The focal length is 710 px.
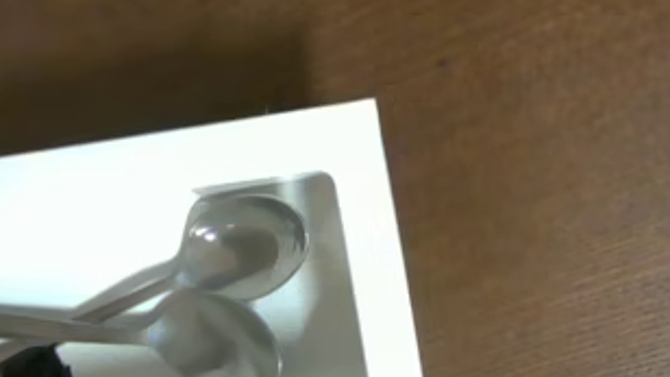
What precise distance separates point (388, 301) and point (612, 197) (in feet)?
0.324

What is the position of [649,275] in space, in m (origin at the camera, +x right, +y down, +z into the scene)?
(0.121, 0.034, 0.264)

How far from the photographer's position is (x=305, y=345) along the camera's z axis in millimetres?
291

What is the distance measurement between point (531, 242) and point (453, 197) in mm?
35

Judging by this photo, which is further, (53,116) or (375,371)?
(53,116)

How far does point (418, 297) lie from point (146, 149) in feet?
0.392

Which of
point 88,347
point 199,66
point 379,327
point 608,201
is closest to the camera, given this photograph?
point 379,327

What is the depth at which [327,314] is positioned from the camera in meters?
0.286

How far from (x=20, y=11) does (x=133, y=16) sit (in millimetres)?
52

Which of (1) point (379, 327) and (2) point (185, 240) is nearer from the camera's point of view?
(1) point (379, 327)

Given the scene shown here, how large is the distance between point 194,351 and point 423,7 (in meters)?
0.163

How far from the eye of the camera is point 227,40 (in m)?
0.290

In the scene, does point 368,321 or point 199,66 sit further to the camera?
point 199,66

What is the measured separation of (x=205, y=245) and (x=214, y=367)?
0.048m

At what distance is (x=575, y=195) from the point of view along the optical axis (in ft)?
0.874

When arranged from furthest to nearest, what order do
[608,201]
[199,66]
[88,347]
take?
[88,347]
[199,66]
[608,201]

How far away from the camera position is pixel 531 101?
0.266 m

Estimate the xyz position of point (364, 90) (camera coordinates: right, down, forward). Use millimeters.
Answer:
(12, -39, 280)

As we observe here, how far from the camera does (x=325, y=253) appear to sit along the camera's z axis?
0.926 feet

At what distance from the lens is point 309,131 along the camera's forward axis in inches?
9.15

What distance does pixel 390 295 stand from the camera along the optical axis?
0.235m

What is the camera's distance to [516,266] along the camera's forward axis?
0.275 meters

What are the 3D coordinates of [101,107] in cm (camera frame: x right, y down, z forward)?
(-9.8, -3.5, 30.7)
